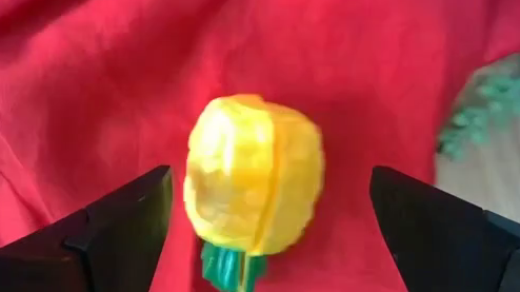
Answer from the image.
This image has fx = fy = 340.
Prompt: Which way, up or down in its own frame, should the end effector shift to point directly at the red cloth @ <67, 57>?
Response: up

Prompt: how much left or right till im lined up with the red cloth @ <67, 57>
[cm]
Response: 7.7 to the left

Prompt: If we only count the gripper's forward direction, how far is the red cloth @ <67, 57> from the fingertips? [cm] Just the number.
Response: 2.9

